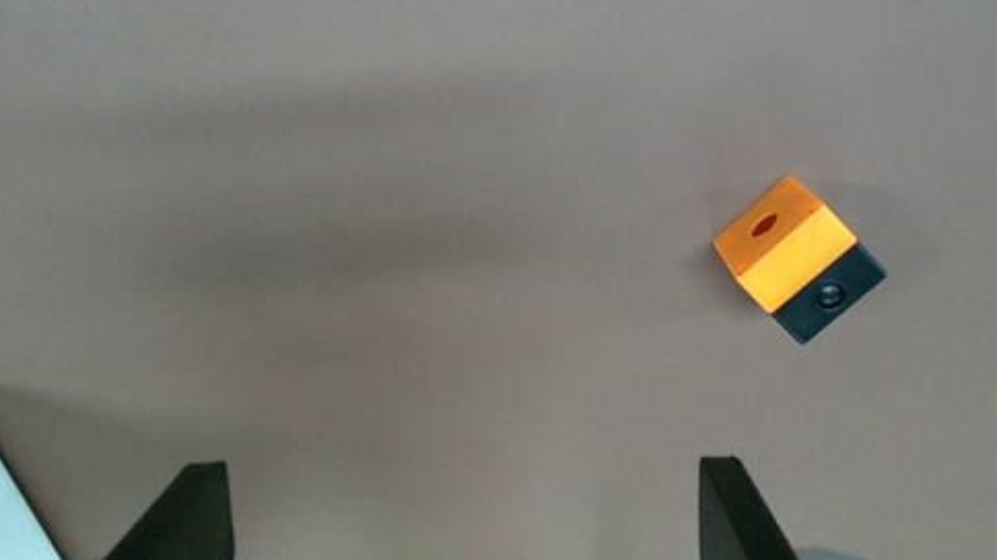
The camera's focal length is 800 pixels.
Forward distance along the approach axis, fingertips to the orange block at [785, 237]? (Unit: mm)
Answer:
321
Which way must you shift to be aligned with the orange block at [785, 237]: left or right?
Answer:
right
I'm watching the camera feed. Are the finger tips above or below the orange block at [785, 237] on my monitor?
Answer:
below
